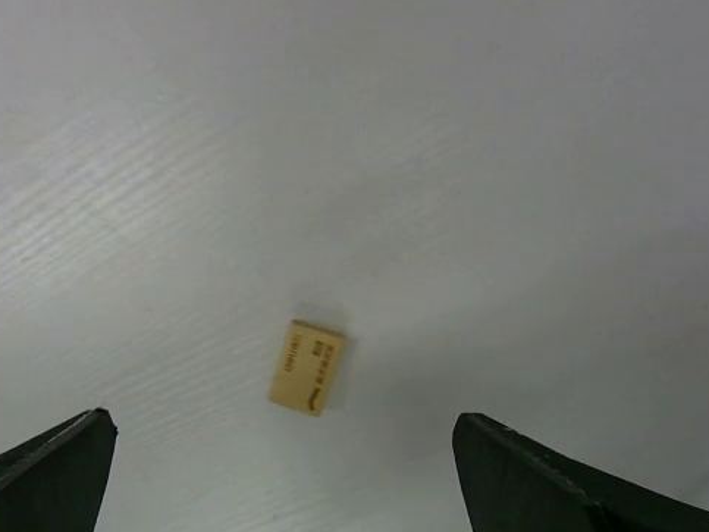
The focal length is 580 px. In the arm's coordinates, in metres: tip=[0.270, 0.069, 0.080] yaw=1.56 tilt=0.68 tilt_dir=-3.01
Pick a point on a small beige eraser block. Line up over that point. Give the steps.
Small beige eraser block: at (306, 372)
Spot straight below the gripper: (305, 364)
Error right in the picture ≈ 0.001 m
Error up in the picture ≈ -0.004 m
Picture right, in the arm's axes = (cos(yaw), sin(yaw)) = (cos(1.56), sin(1.56)) = (0.011, 1.000)
Picture up, in the arm's axes = (-sin(yaw), cos(yaw)) = (-1.000, 0.011)
Move = error right × picture right + error up × picture up = 0.001 × (0.011, 1.000) + (-0.004) × (-1.000, 0.011) = (0.004, 0.001) m
New position = tip + move = (0.270, 0.069) + (0.004, 0.001) = (0.274, 0.070) m
Distance to move = √(0.004² + 0.001²) = 0.004 m
Lined up already (within 0.02 m)? 0.004 < 0.02, so yes
